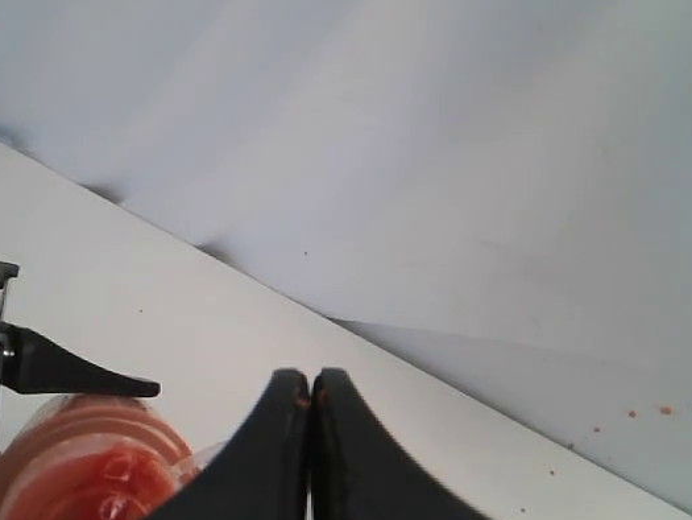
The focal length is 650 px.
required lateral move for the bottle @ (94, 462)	Left.
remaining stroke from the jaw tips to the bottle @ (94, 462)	2.2 inches.
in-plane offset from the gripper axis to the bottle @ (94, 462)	2.3 inches left; 1.7 inches down.
